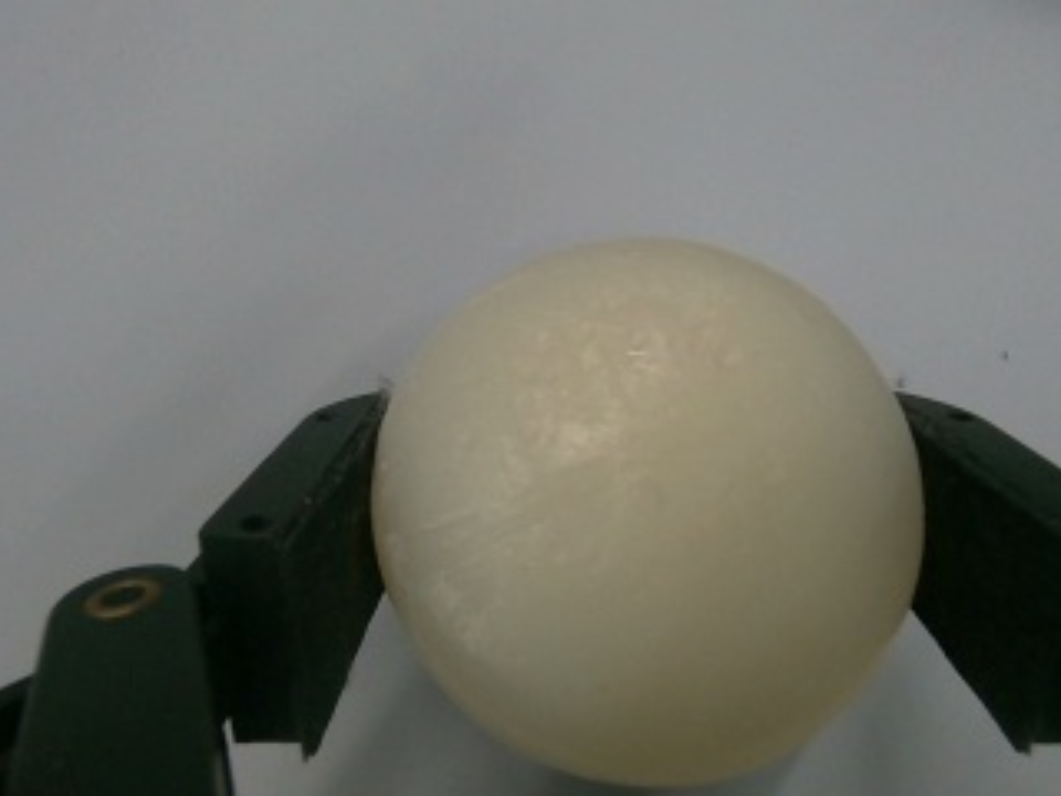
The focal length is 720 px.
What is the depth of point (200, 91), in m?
0.161
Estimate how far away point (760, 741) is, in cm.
7.2
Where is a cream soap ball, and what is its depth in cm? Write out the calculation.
Pixel: (648, 492)
Edges: (452, 316), (841, 706)
Size in pixels = sqrt((841 - 452)**2 + (706 - 316)**2) = 551 px
True size ~ 6.0 cm
Distance from the camera = focal length * true size / size in pixels = 720 * 6.0 / 551 = 7.8 cm
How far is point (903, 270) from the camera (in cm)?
14.1
